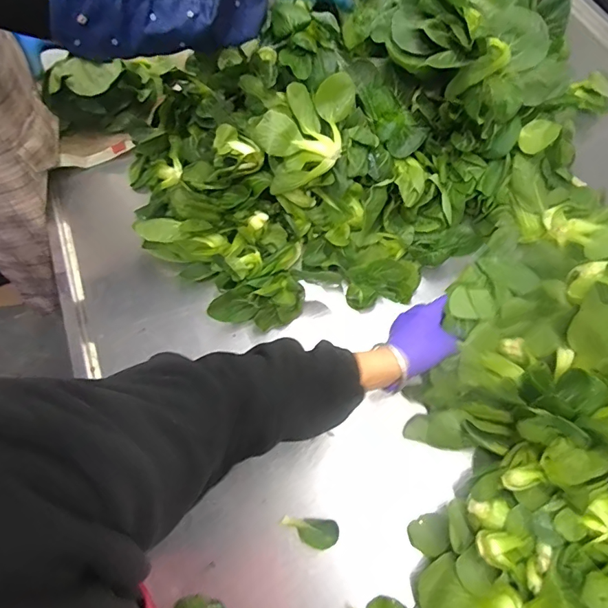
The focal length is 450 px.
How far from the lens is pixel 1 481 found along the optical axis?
0.180m

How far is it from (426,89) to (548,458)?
1.651 feet

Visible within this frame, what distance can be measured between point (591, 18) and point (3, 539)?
3.787ft

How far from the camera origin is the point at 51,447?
20.7cm

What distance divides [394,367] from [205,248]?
315 millimetres

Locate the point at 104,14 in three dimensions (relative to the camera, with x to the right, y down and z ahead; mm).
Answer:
(-207, -300, 463)

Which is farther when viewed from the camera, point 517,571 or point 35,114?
point 35,114

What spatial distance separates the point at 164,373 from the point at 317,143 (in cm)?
34.5

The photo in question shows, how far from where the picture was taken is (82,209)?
0.772 metres

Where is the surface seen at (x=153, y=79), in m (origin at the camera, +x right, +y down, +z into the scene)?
(-0.276, -0.413, 0.820)

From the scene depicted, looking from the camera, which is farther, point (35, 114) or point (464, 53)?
point (35, 114)

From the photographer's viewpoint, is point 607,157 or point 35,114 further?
point 607,157

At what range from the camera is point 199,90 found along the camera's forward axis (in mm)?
688

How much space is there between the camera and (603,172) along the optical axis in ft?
2.877

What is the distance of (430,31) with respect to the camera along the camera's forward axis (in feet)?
1.865

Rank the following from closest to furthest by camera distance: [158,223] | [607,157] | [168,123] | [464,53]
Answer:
[464,53], [158,223], [168,123], [607,157]

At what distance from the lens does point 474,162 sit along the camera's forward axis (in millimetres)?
653

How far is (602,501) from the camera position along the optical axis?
1.448ft

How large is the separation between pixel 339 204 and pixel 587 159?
2.036 feet

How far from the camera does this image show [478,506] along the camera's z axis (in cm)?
48.4

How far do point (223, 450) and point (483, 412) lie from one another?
1.103 feet

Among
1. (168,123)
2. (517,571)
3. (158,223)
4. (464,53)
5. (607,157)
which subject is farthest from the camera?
(607,157)

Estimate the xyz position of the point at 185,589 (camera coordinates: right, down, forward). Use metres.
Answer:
(-0.140, 0.335, 0.524)
